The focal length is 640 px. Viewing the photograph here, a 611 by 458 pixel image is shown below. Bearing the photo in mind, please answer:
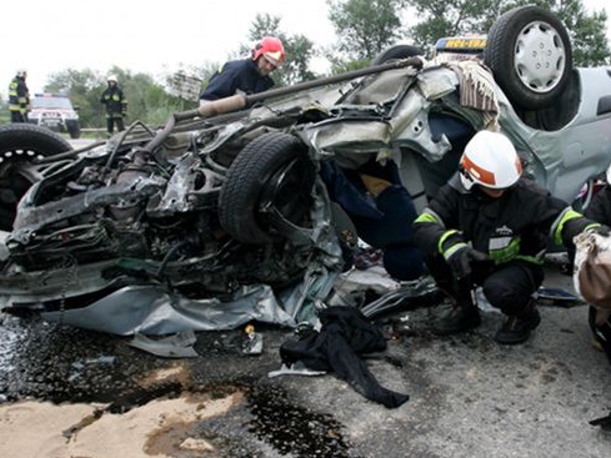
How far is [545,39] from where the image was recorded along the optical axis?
3804mm

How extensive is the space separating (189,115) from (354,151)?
3.27 ft

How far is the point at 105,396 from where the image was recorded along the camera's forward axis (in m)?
2.80

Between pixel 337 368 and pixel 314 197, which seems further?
pixel 314 197

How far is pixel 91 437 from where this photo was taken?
2.44m

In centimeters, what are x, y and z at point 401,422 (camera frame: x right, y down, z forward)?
(38, 76, 253)

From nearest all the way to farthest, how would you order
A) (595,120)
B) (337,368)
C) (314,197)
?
(337,368) < (314,197) < (595,120)

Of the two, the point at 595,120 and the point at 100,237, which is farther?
the point at 595,120

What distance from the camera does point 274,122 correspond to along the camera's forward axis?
3.59 meters

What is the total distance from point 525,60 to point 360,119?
1207 mm

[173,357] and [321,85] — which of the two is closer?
[173,357]

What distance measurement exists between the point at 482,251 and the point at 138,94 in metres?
30.7

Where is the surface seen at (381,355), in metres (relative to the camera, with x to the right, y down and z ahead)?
(0.37, 0.61, 3.07)

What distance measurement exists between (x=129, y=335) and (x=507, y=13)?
283cm

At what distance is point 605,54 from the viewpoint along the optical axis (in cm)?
2895

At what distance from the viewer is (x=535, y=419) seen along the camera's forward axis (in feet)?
8.32

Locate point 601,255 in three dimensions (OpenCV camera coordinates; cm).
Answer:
(121, 11, 258)

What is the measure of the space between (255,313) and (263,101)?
1.40 metres

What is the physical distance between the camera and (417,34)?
110 ft

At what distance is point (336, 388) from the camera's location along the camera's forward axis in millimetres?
2790

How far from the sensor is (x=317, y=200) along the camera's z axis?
135 inches

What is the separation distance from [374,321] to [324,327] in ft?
1.33

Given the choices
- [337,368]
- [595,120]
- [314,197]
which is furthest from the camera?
[595,120]
